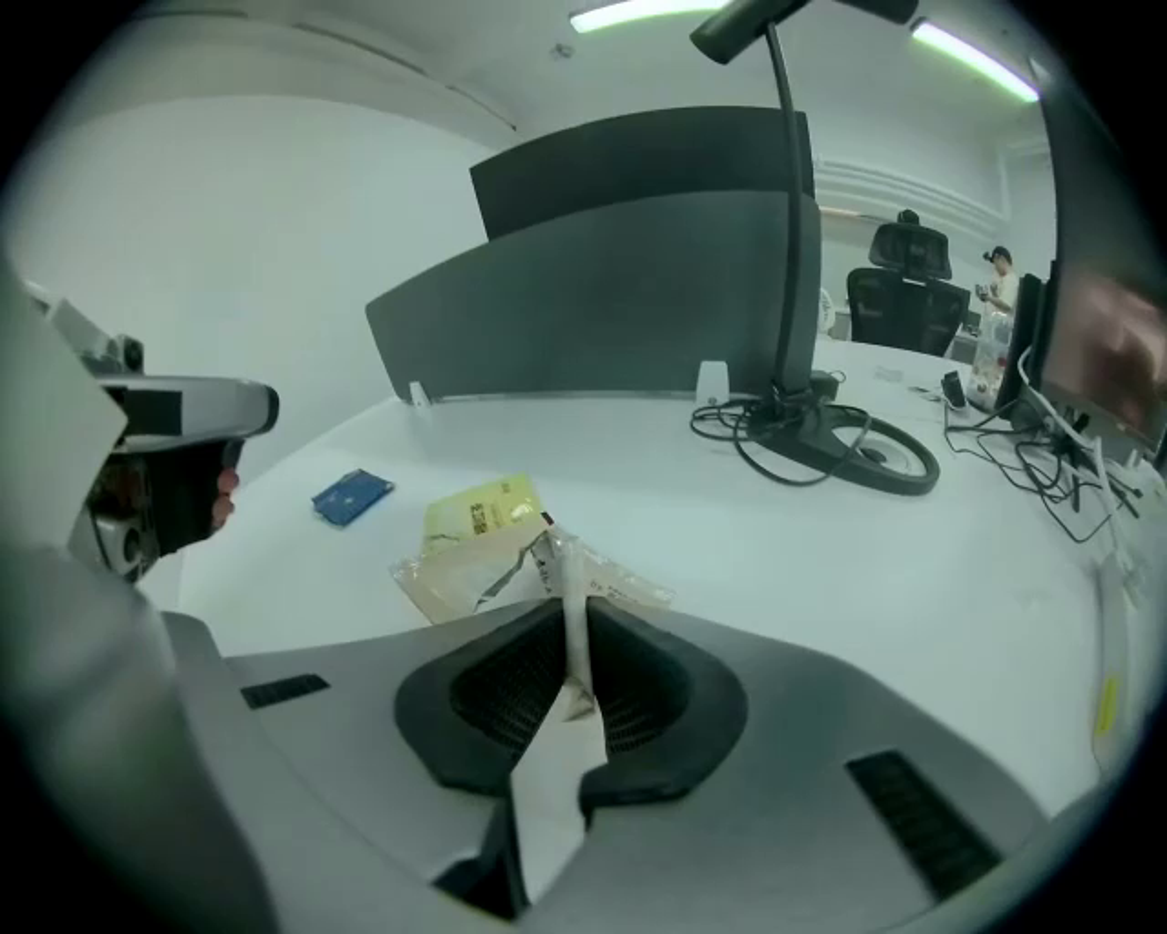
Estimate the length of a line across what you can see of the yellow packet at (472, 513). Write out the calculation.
True size ≈ 10.1 cm
Edges: (423, 532), (534, 490)
Size in the image = √((534 - 423)² + (532 - 490)²) = 119 px
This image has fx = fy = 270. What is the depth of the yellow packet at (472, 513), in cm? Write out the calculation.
Depth = focal length × true size / size in the image = 270 × 10.1 / 119 = 22.9 cm
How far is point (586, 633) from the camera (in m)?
0.097
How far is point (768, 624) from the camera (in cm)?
11.6
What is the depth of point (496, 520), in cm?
20.7
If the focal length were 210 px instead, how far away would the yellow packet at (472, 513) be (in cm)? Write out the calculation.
Depth = focal length × true size / size in the image = 210 × 10.1 / 119 = 17.8 cm
